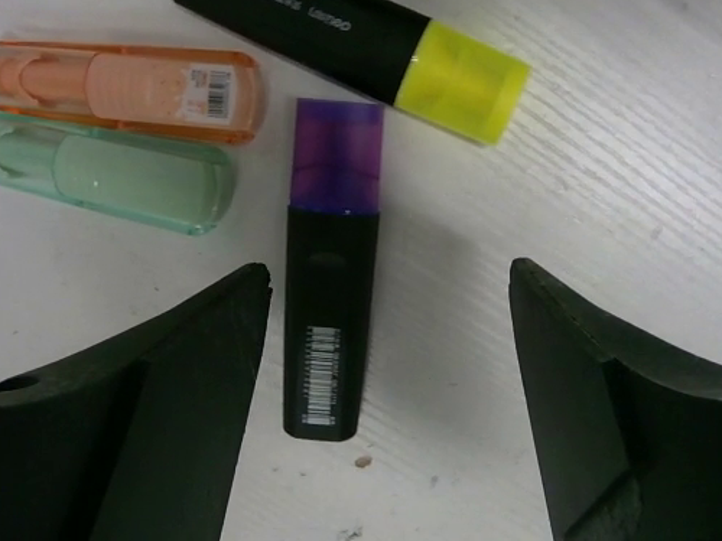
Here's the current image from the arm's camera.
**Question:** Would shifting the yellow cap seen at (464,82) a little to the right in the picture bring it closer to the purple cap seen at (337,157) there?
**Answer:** no

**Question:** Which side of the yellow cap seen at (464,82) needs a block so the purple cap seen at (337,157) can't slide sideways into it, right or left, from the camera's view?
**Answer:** left

